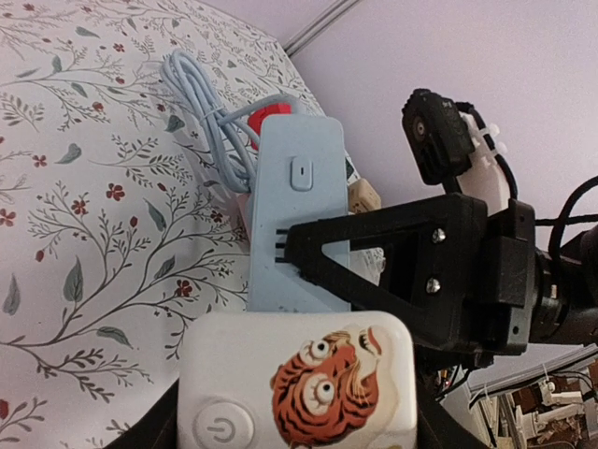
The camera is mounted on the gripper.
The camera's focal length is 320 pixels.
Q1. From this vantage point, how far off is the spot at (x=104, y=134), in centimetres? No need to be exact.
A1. Estimated at 24 centimetres.

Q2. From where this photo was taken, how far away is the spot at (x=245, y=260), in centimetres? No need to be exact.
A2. Looks like 31 centimetres.

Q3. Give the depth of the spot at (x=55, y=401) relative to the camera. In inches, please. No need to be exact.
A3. Its depth is about 5 inches.

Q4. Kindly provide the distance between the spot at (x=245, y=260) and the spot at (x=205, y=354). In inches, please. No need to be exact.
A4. Somewhere around 10 inches.

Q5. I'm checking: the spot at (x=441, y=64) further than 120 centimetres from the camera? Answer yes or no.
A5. No.

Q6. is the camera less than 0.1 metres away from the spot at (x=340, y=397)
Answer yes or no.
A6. Yes.

